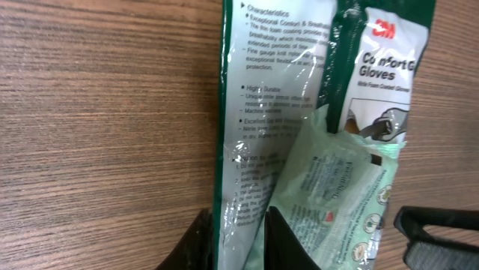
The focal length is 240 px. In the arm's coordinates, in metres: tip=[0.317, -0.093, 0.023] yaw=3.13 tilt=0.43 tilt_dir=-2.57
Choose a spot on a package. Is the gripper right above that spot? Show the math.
Package: at (382, 28)
Going straight down, the gripper lands at: (222, 198)
Offset right in the image ≈ 0.087 m
Offset up in the image ≈ 0.081 m
Image right, in the arm's axes = (cos(yaw), sin(yaw)) = (cos(3.13), sin(3.13)) = (-1.000, 0.012)
Image up, in the arm's axes = (-sin(yaw), cos(yaw)) = (-0.012, -1.000)
Move = offset right × image right + offset up × image up = 0.087 × (-1.000, 0.012) + 0.081 × (-0.012, -1.000) = (-0.088, -0.080) m
New position = tip + move = (0.317, -0.093) + (-0.088, -0.080) = (0.229, -0.173) m
Length of the move = √((-0.088)² + (-0.080)²) = 0.119 m
Lined up (within 0.02 m)? 0.119 ≥ 0.02, so no
